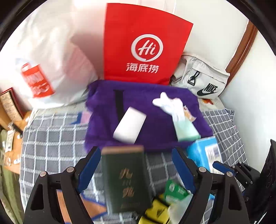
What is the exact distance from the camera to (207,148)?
0.699 feet

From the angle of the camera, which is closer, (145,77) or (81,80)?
(81,80)

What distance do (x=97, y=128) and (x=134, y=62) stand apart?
19.8 centimetres

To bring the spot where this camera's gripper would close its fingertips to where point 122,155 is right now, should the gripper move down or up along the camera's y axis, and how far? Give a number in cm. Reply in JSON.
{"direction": "down", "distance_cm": 2.6}

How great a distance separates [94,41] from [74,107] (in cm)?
22.8

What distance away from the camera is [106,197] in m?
0.131

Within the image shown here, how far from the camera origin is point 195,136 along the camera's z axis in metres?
0.247

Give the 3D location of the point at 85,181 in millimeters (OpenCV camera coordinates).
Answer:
(-41, 50, 68)

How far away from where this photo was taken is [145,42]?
211mm

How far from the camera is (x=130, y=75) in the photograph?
302mm

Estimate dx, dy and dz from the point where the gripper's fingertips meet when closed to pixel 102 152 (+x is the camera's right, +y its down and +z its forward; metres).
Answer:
(-0.057, 0.023, 0.040)

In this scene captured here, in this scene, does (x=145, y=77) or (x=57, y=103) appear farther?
(x=145, y=77)

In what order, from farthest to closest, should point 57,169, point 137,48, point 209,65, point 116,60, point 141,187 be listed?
point 209,65, point 116,60, point 137,48, point 57,169, point 141,187

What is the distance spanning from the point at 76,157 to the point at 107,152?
96 mm

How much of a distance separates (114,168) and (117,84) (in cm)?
24.1

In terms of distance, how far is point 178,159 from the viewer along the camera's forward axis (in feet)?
0.307

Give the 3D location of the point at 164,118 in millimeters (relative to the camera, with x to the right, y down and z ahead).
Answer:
(82, -2, 303)

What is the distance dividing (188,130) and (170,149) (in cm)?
7.3

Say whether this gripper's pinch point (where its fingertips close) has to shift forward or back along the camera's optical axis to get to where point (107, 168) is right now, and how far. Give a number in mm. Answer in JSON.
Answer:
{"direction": "forward", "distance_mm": 26}

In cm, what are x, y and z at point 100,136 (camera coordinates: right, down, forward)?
(-7.4, 3.4, 20.8)

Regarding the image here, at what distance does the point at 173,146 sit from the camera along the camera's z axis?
0.228 metres

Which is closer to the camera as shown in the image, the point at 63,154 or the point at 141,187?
the point at 141,187

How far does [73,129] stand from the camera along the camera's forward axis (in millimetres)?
235

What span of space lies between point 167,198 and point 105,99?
0.924 feet

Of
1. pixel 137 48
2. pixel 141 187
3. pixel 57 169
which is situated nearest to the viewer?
pixel 141 187

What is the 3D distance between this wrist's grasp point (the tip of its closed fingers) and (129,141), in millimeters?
93

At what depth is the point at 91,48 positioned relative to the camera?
278 mm
